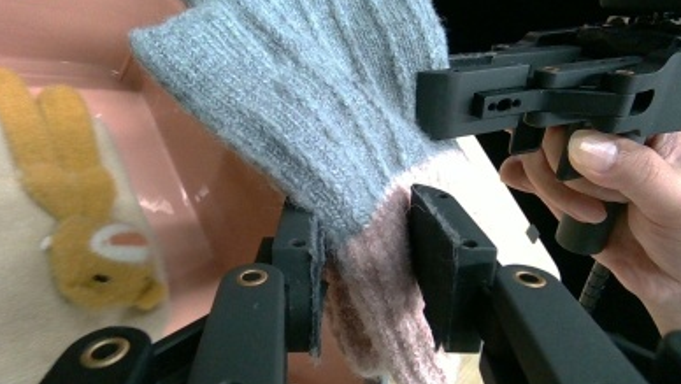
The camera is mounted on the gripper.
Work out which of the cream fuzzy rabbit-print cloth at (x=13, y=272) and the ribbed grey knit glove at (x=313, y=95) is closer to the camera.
the ribbed grey knit glove

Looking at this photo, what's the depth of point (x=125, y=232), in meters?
roughly 0.16 m

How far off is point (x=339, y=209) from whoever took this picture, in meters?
roughly 0.09 m

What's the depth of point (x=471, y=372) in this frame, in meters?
roughly 0.35 m

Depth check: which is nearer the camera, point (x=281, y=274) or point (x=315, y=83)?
point (x=281, y=274)

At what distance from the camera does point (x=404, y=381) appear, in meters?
roughly 0.09 m

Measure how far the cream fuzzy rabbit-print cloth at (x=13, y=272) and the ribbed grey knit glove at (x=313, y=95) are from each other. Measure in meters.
roughly 0.13 m

